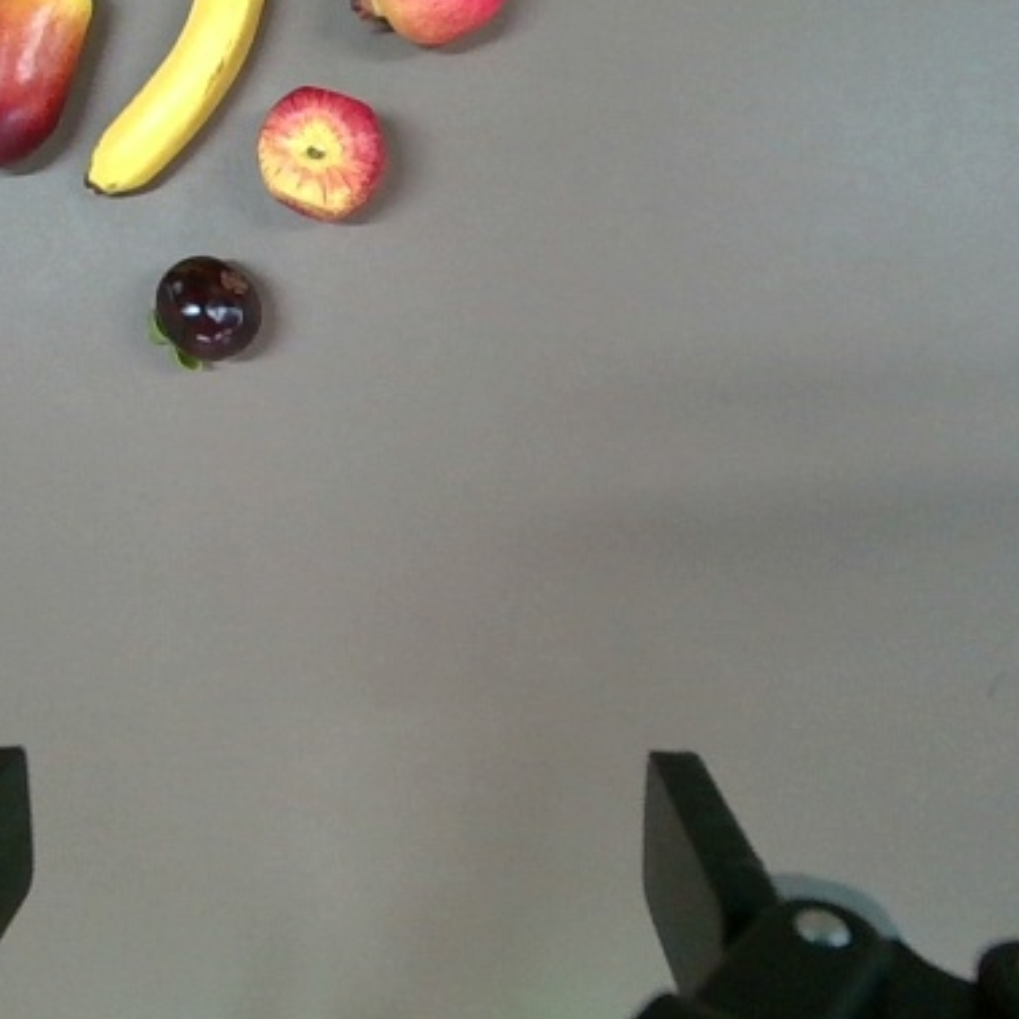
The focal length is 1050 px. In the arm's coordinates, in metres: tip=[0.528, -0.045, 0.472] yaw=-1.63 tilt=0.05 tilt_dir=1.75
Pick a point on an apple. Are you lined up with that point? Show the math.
Apple: pixel (319, 144)
Where the gripper would land: (422, 434)
Error right in the picture ~ -0.051 m
Error up in the picture ~ 0.165 m
Picture right, in the arm's axes = (cos(yaw), sin(yaw)) = (cos(-1.63), sin(-1.63)) = (-0.059, -0.998)
Picture up, in the arm's axes = (-sin(yaw), cos(yaw)) = (0.998, -0.059)
Move = error right * picture right + error up * picture up = -0.051 * (-0.059, -0.998) + 0.165 * (0.998, -0.059) = (0.168, 0.041) m
Target = tip + move = (0.528, -0.045) + (0.168, 0.041) = (0.696, -0.004) m
Length of the move = sqrt(0.168**2 + 0.041**2) = 0.173 m
Lined up (within 0.02 m)? 0.173 >= 0.02, so no
